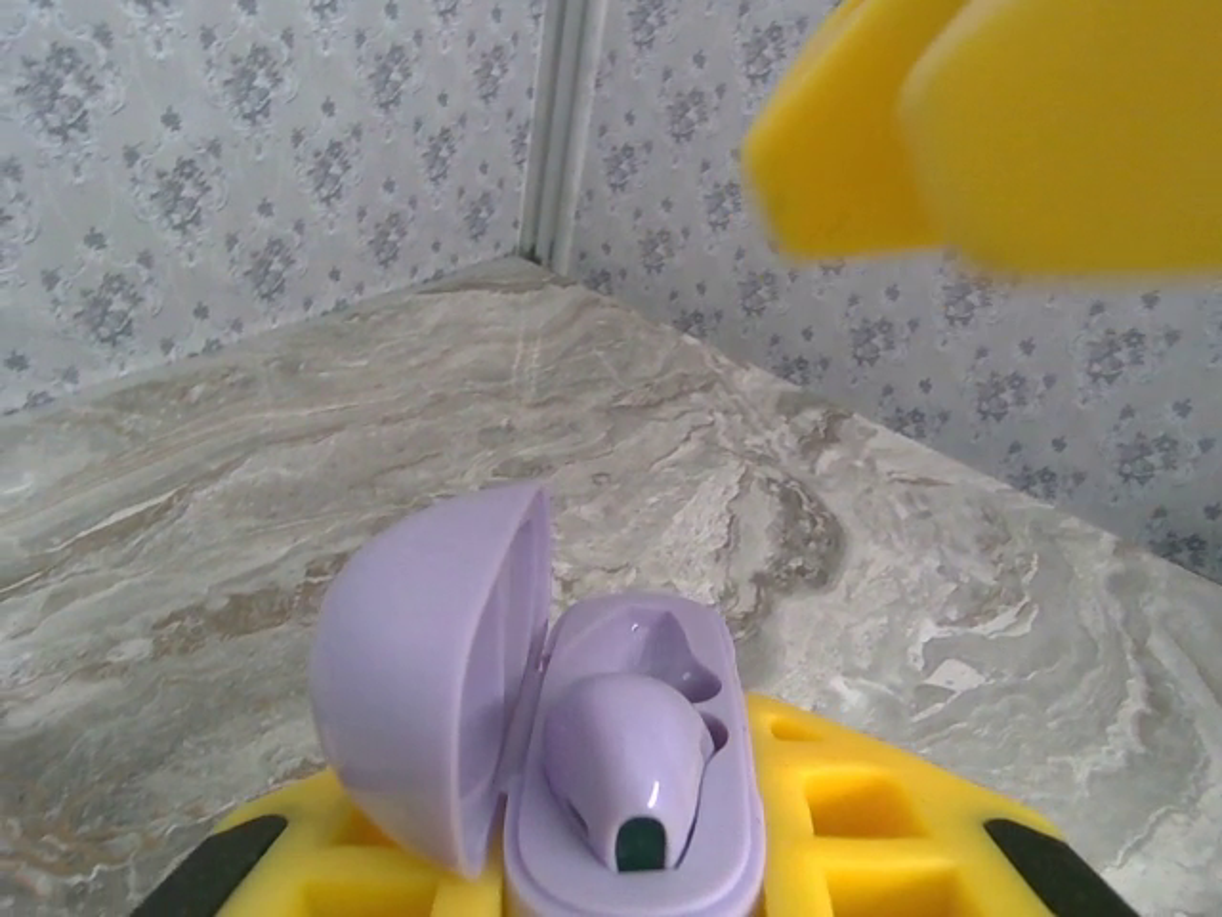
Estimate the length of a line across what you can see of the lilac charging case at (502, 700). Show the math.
Actual span ~ 3.7 cm
Edge pixels: (312, 700), (743, 700)
Span in pixels = 743 - 312 = 431 px
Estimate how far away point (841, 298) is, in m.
0.659
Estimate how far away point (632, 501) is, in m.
0.470
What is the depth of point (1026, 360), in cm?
59.1
